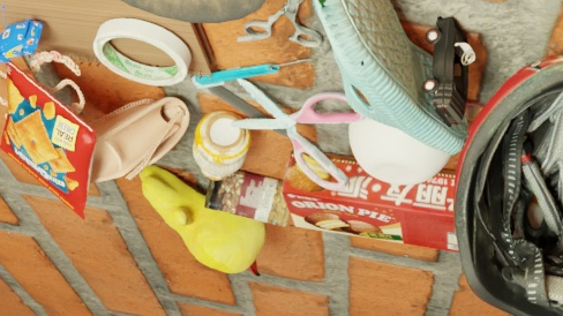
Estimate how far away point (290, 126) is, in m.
1.10
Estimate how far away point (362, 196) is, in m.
1.20
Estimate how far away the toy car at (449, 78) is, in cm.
89.6
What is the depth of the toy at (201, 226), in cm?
137.2
